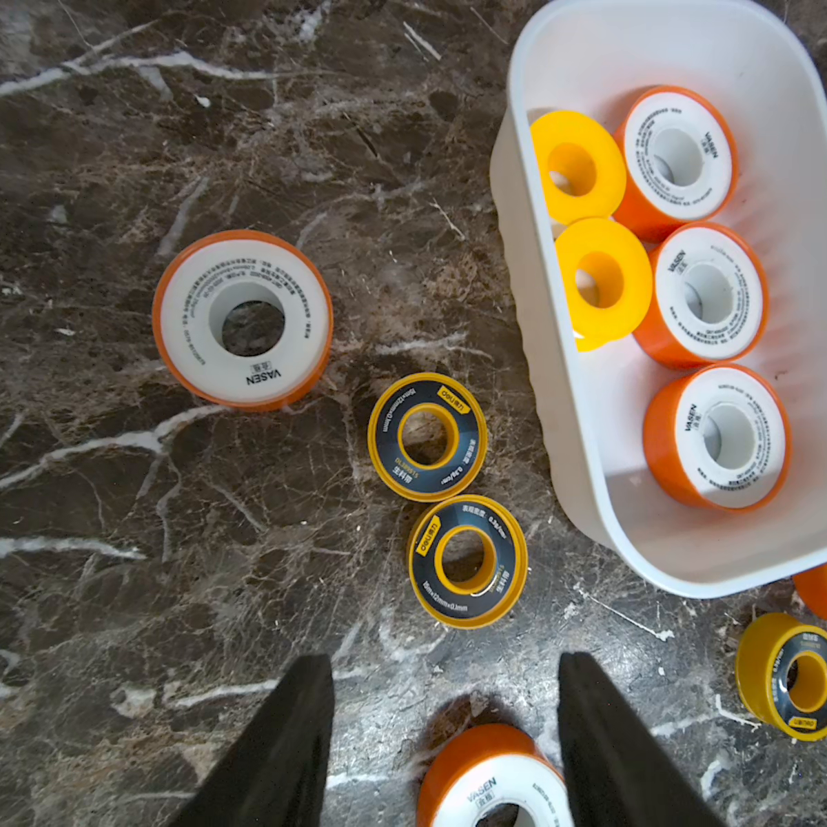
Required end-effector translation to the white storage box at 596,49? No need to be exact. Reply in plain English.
The move is 0.08 m to the right, 0.13 m up and 0.22 m forward.
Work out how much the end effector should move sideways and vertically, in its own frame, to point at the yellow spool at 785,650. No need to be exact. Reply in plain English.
To center the yellow spool at 785,650 on the tool axis, the gripper moves 0.18 m to the right and 0.12 m down.
